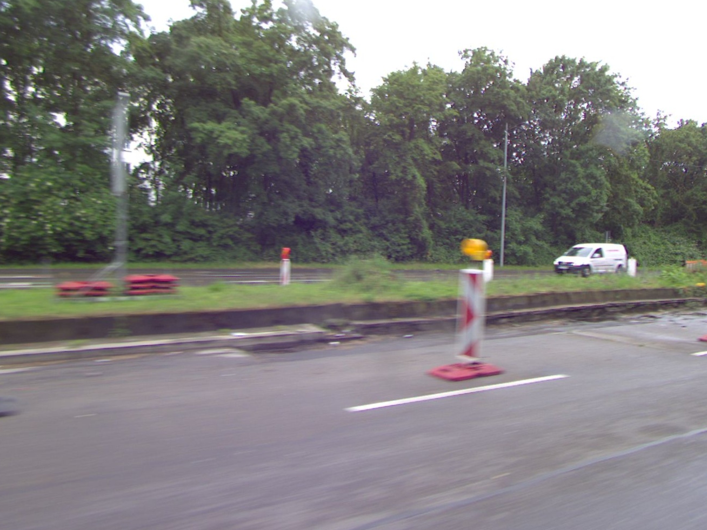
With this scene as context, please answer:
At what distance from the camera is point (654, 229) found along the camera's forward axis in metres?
50.8

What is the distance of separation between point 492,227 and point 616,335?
32.7m

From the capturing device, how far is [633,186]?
4486 centimetres

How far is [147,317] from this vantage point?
8117 millimetres

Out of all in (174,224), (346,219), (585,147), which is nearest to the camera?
(174,224)

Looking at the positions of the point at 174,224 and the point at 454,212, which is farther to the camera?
the point at 454,212

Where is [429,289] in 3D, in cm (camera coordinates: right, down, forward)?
(162, 51, 1142)

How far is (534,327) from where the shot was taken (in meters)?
10.9

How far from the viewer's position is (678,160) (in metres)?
52.5

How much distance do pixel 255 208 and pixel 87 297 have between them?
2093 cm

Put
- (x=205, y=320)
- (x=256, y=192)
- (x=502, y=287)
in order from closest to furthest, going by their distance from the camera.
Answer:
(x=205, y=320)
(x=502, y=287)
(x=256, y=192)

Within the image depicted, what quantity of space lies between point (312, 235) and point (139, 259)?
983 centimetres

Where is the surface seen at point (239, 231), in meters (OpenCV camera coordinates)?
(-7.13, -2.03, 33.00)

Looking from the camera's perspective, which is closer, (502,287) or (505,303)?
(505,303)

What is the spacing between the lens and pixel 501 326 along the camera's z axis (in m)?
11.2

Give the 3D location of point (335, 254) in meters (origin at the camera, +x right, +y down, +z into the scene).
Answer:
(-1.07, -0.58, 31.76)

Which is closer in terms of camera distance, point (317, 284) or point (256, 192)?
point (317, 284)

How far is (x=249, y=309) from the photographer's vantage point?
897 cm

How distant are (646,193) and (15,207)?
4473 centimetres

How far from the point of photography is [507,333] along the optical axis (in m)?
10.1

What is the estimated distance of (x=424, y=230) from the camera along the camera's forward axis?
34566 mm

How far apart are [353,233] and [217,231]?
872 cm

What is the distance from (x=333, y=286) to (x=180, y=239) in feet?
59.5
